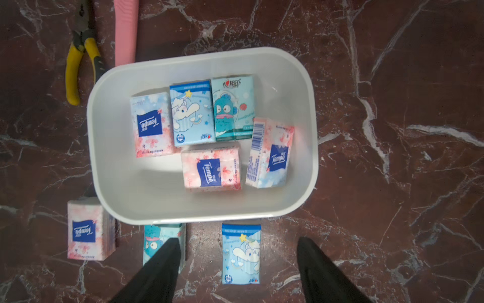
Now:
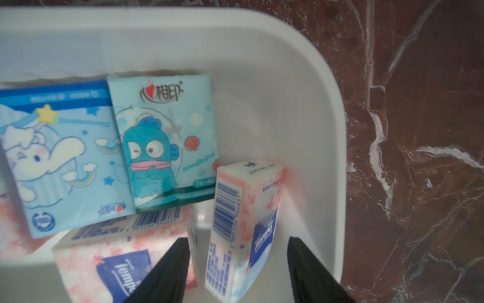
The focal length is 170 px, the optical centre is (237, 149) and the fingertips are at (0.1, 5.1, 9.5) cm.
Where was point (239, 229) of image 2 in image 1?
[263, 143]
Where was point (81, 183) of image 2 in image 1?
[196, 122]
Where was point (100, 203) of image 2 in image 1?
[202, 132]
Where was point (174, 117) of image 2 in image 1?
[236, 94]
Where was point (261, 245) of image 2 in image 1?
[277, 163]
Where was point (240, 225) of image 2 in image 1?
[264, 140]
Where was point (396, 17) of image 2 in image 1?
[373, 38]
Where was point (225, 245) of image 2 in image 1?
[256, 154]
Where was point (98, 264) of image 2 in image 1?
[197, 162]
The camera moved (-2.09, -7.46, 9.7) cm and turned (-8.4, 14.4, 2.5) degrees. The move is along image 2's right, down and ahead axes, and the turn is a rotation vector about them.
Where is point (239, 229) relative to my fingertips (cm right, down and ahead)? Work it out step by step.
In image 1: (263, 143)
Lens distortion: small
Without the rotation = (263, 143) rotated by (8.4, -14.4, -2.5) degrees = (219, 118)
Shift in y = 118 - 229 = -111 px
Pixels from centre = 118 - 149 = -31 px
Depth = (focal length × move down - pixels from centre × move ahead) / shift = (170 × (-7.46) - (-31) × 9.7) / (-111) = (-1268.2 - (-300.7)) / (-111) = -967.5 / (-111) = 8.7 cm
Right of the camera ≈ 0.1 cm
Down from the camera ≈ 3.8 cm
From the fingertips = (right, down, depth) - fingertips = (0.1, 3.8, 8.7) - (0.1, 5.1, 9.5) = (0.0, -1.3, -0.8) cm
Would closing now pinch that exact spot? maybe
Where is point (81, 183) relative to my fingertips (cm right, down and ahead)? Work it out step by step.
In image 1: (196, 122)
Lens distortion: small, but non-square pixels can throw off triangulation
Depth by eye ≈ 9.2 cm
Right of the camera = (x - centre x) × depth / focal length = (81 - 237) × 9.2 / 170 = -8.4 cm
Down from the camera = (y - centre y) × depth / focal length = (183 - 149) × 9.2 / 170 = 1.8 cm
From the fingertips = (right, down, depth) - fingertips = (-8.4, 1.8, 9.2) - (0.1, 5.1, 9.5) = (-8.5, -3.3, -0.3) cm
Would closing now pinch that exact spot? no
